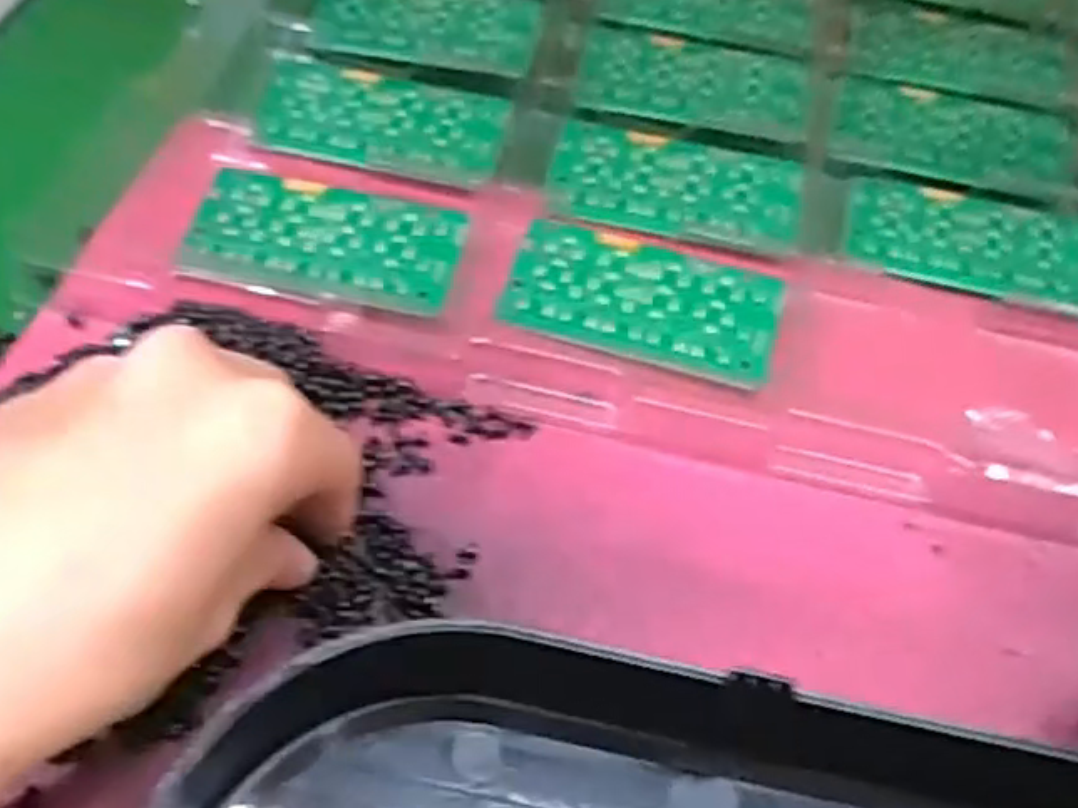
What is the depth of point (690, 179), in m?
0.399
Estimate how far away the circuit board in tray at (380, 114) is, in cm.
40.5
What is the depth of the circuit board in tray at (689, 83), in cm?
44.4
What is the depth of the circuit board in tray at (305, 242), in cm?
36.2
